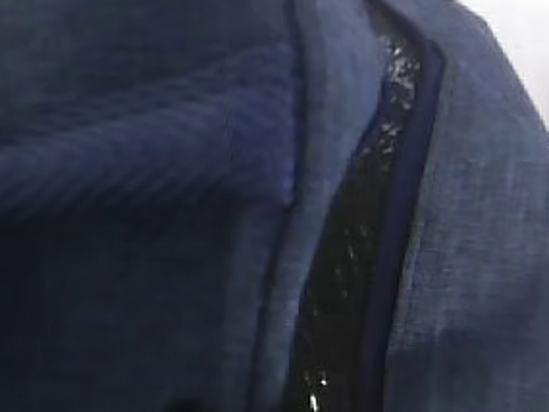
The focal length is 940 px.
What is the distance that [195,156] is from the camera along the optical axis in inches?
4.33

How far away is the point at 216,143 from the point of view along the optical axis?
109 mm

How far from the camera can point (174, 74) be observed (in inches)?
4.52

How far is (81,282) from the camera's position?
0.380ft

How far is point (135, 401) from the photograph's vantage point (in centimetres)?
11.1

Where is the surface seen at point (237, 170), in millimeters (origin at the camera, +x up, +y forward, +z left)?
(4, 108, 4)

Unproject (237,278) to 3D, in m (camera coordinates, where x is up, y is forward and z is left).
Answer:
(-0.008, 0.108, 0.004)

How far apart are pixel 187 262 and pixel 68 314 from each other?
1.8 centimetres

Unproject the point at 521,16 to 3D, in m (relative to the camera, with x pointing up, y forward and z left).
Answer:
(0.104, 0.532, -0.135)

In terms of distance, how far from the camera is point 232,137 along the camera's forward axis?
0.109 meters

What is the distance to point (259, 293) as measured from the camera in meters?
0.107

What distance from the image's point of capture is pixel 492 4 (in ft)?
1.683

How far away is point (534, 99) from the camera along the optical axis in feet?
1.750
